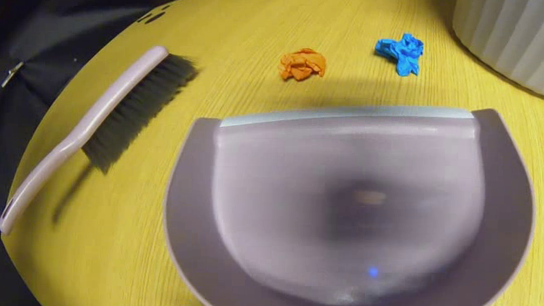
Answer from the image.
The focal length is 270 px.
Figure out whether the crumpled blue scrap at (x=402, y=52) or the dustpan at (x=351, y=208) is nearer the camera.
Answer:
the dustpan
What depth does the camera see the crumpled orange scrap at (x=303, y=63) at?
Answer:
21 centimetres
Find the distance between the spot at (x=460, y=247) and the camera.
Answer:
11 centimetres
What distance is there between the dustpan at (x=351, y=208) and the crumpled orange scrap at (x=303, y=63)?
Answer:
14 centimetres
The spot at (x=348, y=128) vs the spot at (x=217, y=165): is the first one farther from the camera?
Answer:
no
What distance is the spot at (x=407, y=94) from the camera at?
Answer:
18 centimetres
